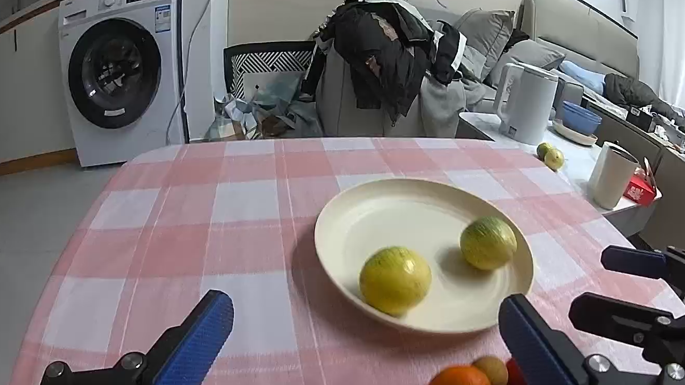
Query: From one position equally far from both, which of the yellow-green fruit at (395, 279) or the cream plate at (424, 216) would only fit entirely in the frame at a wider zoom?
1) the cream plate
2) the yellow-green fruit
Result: 1
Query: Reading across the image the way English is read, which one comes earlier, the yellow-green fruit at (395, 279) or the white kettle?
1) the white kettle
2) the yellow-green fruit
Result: 2
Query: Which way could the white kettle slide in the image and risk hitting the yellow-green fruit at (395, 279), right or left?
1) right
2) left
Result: 2
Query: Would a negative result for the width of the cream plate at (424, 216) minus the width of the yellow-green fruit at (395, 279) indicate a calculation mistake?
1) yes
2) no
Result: 1
